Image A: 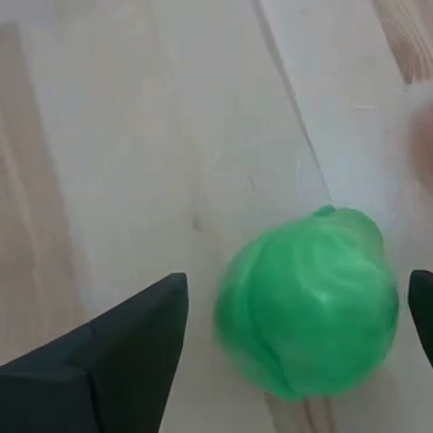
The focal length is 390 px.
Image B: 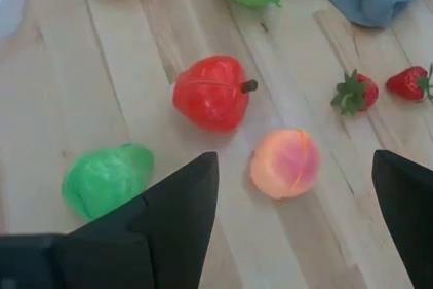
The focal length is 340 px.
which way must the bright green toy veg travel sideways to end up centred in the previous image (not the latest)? left
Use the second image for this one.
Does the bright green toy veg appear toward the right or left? left
